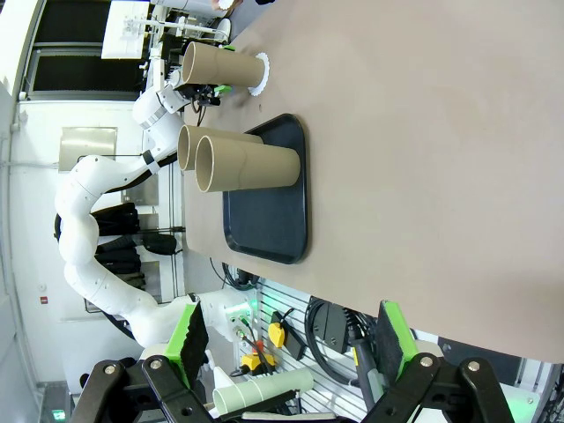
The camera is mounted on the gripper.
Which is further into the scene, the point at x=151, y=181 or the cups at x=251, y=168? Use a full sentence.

Of the point at x=151, y=181 and the cups at x=251, y=168, the one farther from the camera is the point at x=151, y=181.

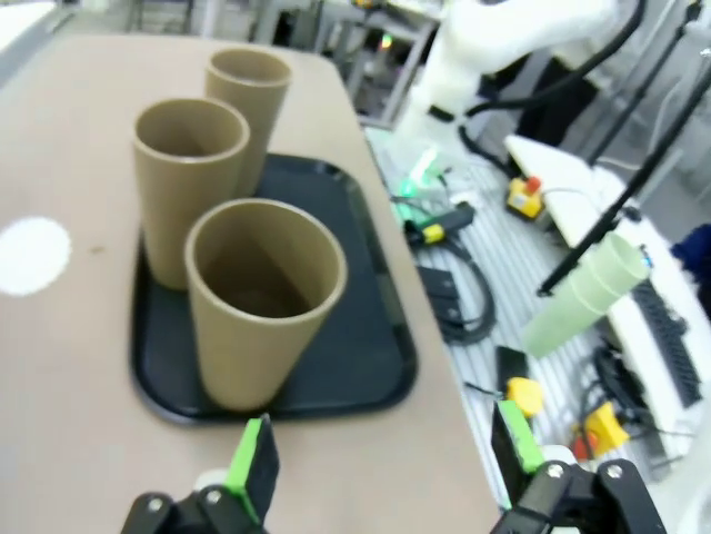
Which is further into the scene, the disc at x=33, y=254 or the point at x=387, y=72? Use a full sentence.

Of the disc at x=33, y=254 and the point at x=387, y=72, the one farther from the camera is the point at x=387, y=72.

